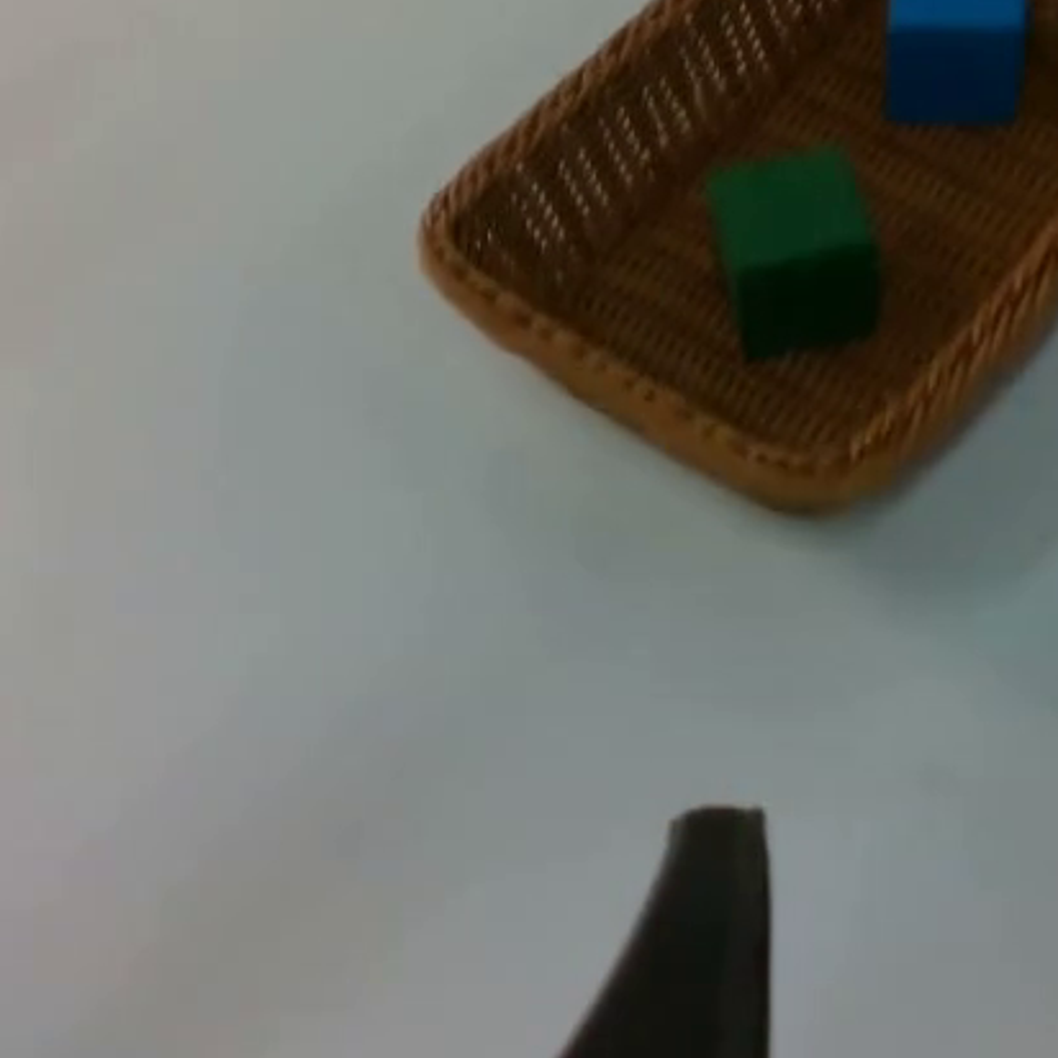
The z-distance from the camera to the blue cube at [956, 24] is 22.6 inches.
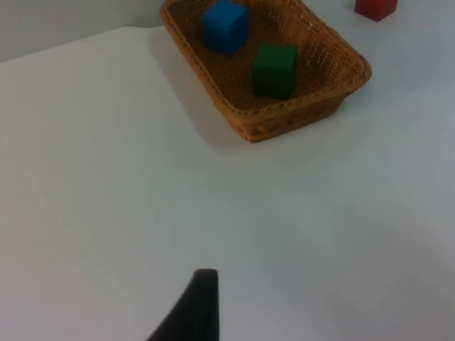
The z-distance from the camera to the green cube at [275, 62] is 21.6 inches.
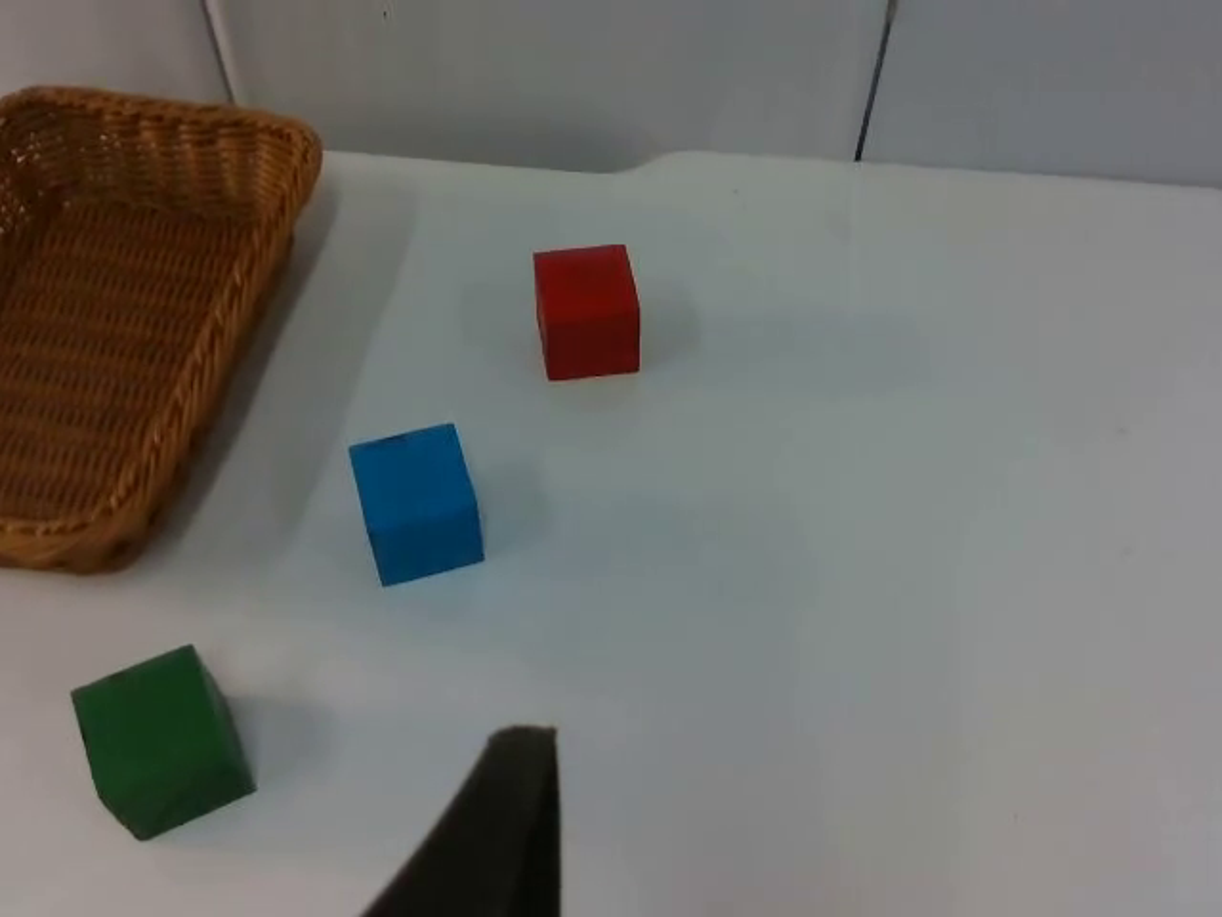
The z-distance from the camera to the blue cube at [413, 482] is 20.5 inches.
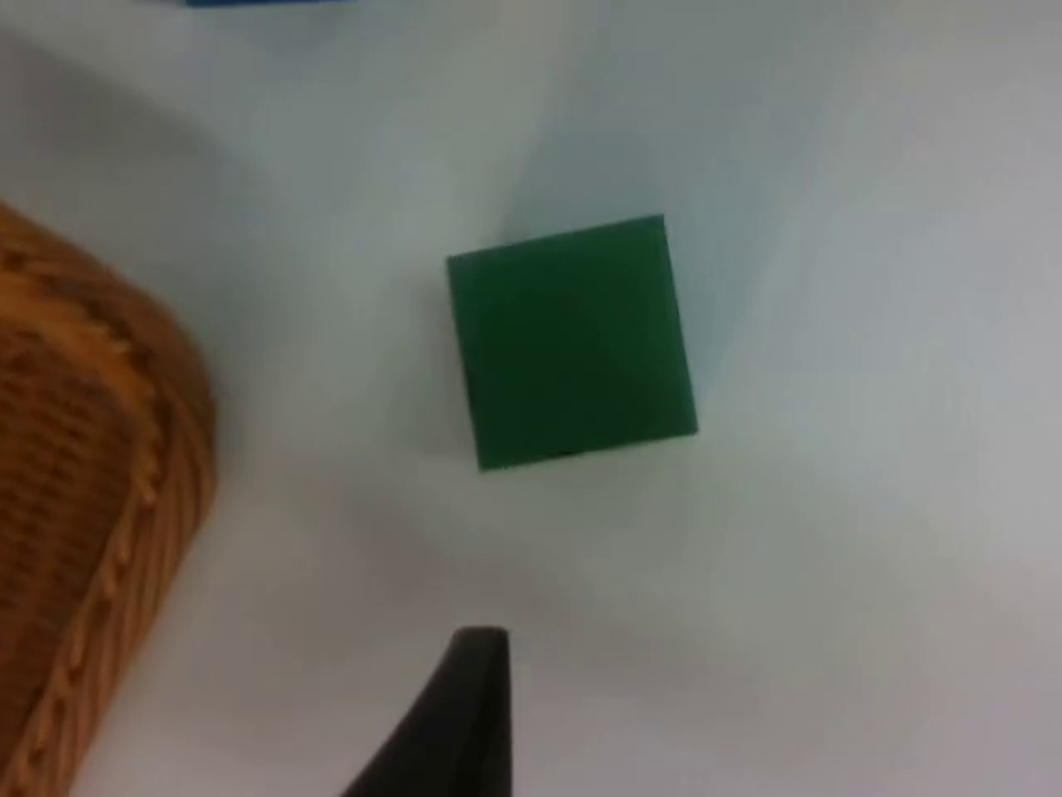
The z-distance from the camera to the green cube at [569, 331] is 8.8 inches.
